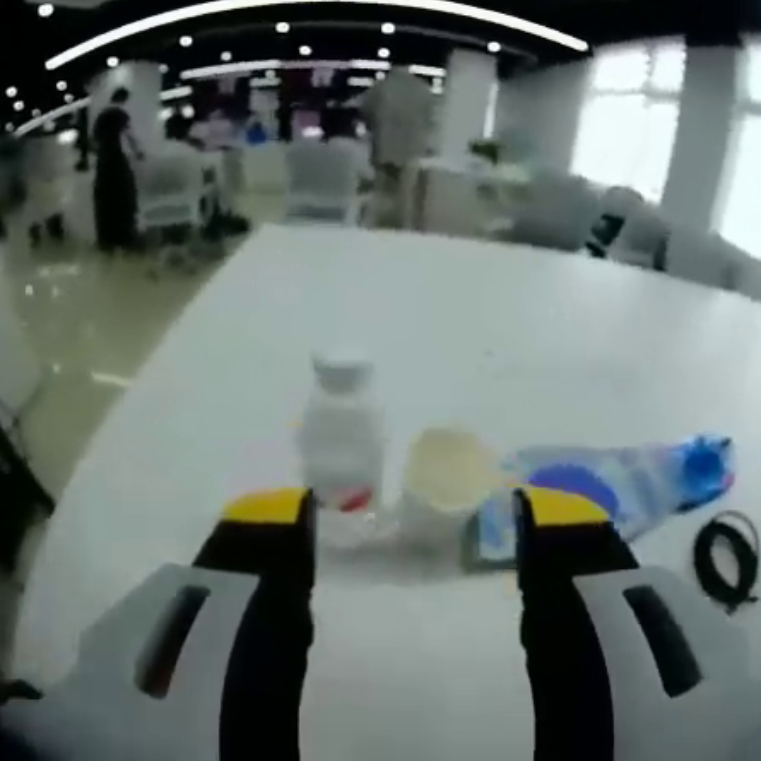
| the bottle at (x=339, y=436) aperture needed | 4.4 centimeters |
